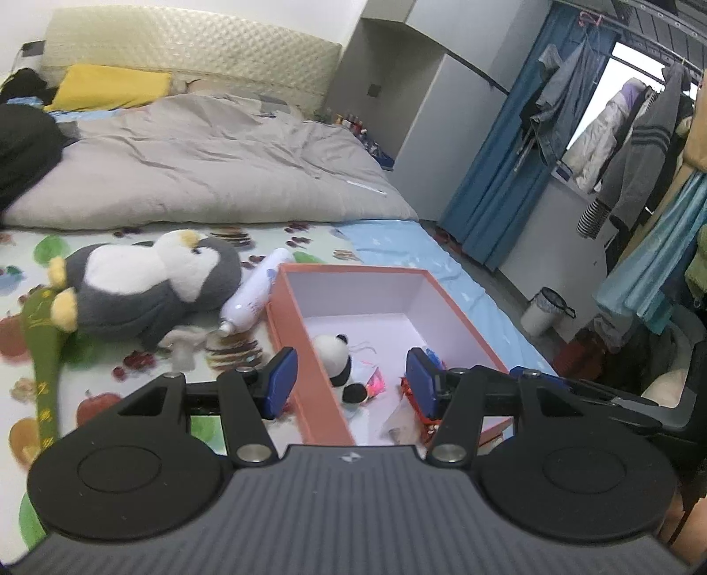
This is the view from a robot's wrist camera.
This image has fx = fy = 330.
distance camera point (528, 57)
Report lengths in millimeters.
1792

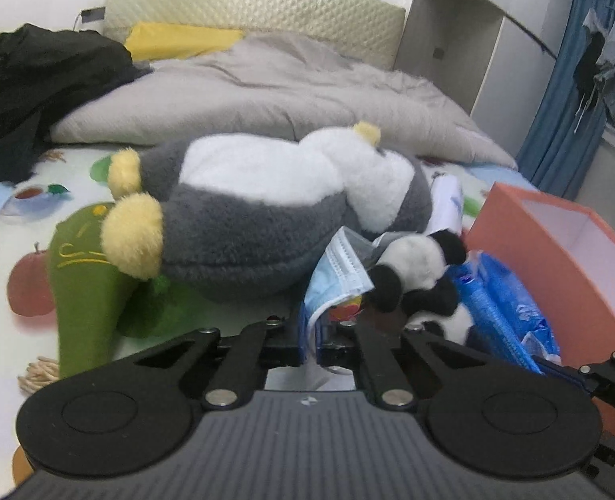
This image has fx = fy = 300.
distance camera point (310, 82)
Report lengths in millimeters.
625

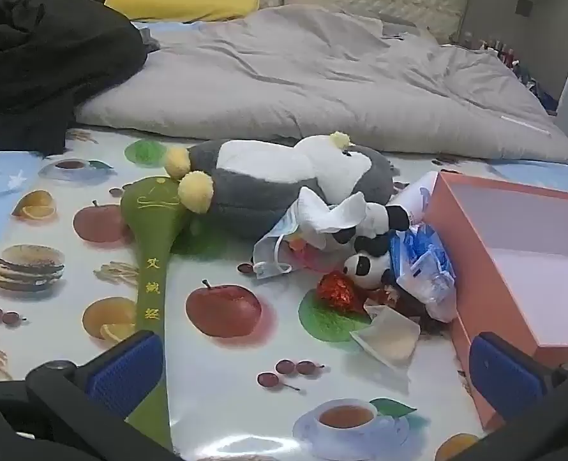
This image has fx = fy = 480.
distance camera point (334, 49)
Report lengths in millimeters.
1270

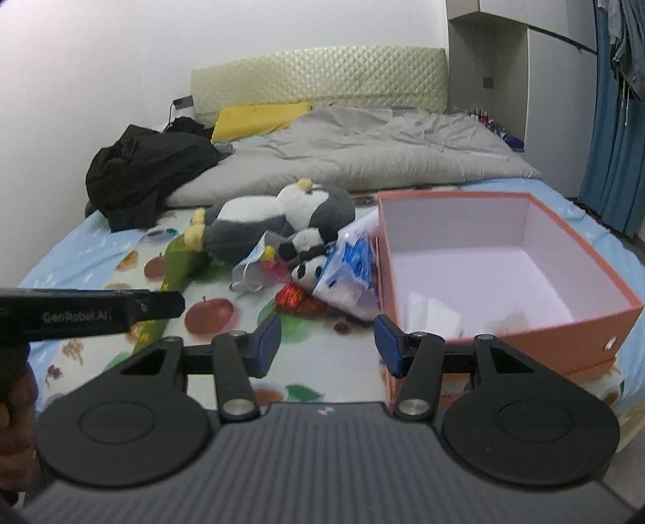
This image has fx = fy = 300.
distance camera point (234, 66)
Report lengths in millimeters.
1731

